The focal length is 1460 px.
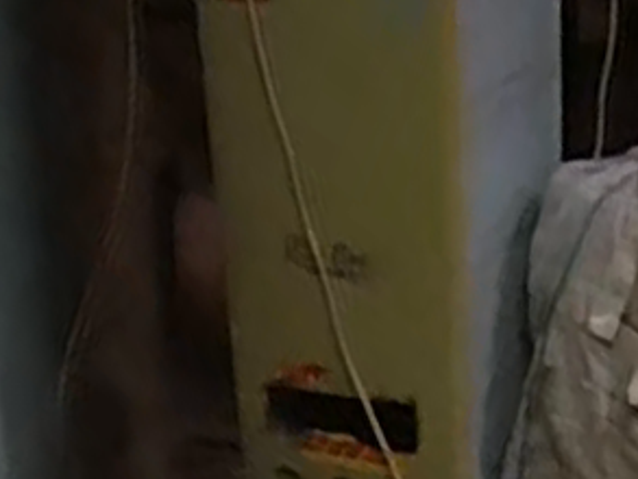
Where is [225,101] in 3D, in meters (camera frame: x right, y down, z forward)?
(-0.095, -0.141, 1.523)

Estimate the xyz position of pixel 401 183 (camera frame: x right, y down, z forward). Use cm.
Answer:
(8.5, -5.7, 150.4)

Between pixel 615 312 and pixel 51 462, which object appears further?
pixel 51 462

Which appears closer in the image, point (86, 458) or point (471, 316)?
point (471, 316)

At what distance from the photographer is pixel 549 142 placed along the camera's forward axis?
5.369 feet

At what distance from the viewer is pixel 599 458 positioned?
1550mm

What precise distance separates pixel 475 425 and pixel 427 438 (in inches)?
2.18

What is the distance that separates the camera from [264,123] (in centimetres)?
151.3

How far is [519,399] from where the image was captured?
5.080 feet

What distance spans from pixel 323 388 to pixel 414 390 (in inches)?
4.13

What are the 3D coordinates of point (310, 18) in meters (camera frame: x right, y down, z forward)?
(-0.008, -0.217, 1.468)

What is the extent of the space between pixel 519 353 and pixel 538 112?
0.266 m

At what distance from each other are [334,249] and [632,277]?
1.028 feet

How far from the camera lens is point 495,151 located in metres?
1.507

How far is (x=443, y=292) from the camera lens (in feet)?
4.970

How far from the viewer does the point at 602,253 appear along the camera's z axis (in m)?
1.481

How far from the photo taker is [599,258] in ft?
4.870

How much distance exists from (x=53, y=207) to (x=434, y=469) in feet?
1.665

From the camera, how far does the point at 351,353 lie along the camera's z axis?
1.565 metres

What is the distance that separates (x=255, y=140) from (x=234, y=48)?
9.7 centimetres
